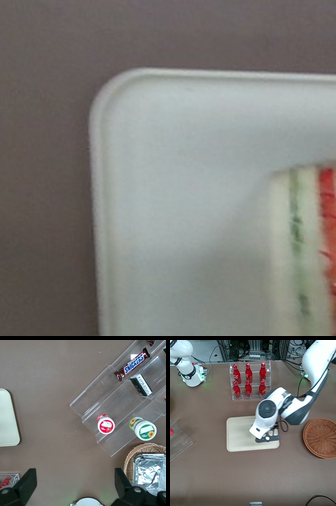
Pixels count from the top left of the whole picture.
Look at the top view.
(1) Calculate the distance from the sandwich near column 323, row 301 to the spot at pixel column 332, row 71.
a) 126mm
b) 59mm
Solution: a) 126mm
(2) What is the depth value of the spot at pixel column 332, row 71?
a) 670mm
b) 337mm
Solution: b) 337mm
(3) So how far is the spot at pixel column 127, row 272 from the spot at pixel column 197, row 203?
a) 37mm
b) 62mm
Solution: b) 62mm
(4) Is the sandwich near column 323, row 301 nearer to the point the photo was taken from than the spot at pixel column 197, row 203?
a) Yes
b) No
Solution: a) Yes
